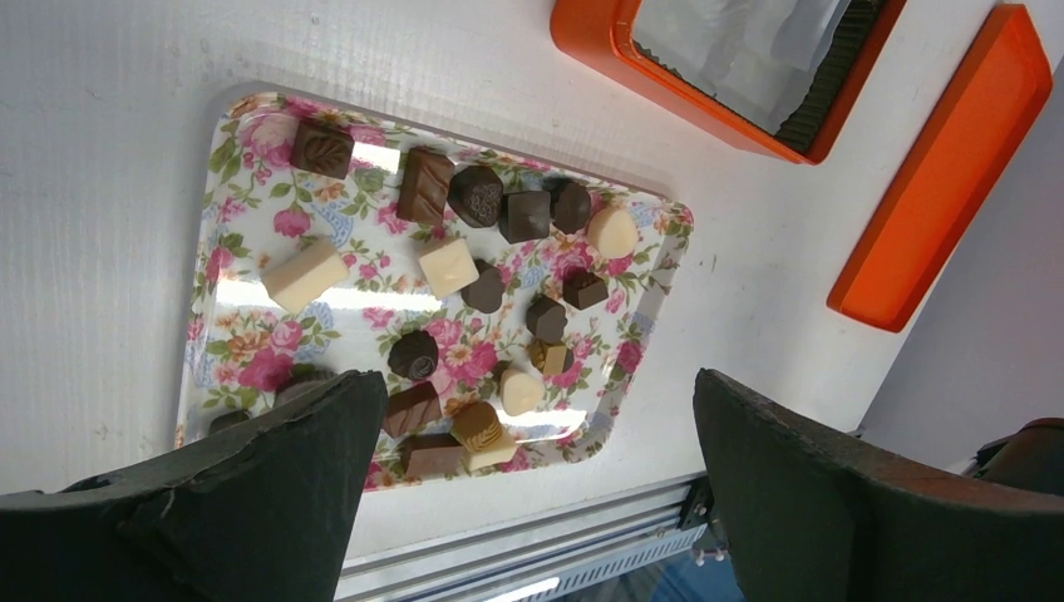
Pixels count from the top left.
Q: In this picture, how far from the camera is the chocolate at (477, 195)?
A: It's roughly 281 mm from the lens.
Q: In this picture, how far from the camera is the tray at (250, 113)?
A: It's roughly 220 mm from the lens.
Q: Quick check: width of the chocolate at (477, 195)?
A: Somewhere near 27 mm.
